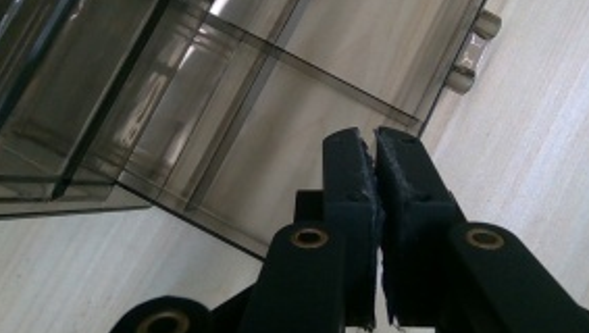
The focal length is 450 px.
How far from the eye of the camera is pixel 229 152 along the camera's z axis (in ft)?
0.64

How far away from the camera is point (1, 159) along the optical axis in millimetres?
103

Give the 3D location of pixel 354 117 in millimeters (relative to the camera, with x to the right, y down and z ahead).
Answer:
(26, -21, 192)

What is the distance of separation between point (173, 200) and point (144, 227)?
0.055ft

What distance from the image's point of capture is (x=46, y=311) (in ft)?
0.66

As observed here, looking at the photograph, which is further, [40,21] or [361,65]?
[361,65]

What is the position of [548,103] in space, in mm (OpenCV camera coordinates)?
(110, -27, 185)

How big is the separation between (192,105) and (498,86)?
0.435 ft

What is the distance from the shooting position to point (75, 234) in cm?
20.1

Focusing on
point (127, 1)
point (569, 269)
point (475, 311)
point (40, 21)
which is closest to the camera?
point (475, 311)

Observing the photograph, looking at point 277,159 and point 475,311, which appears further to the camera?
point 277,159

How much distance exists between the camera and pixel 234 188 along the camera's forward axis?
0.641ft

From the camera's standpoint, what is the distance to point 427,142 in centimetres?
18.9

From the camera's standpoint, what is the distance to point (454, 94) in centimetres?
18.9

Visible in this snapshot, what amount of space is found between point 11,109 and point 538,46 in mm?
192

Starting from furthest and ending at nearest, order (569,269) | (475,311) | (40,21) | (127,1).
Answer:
1. (569,269)
2. (127,1)
3. (40,21)
4. (475,311)

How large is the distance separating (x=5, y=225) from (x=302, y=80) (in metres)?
0.14

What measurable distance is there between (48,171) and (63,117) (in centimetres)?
1.5

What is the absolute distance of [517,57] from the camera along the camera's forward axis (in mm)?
187

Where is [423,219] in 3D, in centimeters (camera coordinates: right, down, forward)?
(2.2, 0.9, 7.6)

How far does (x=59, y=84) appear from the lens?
0.353ft

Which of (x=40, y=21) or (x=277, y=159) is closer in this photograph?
(x=40, y=21)

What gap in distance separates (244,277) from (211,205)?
0.03 metres
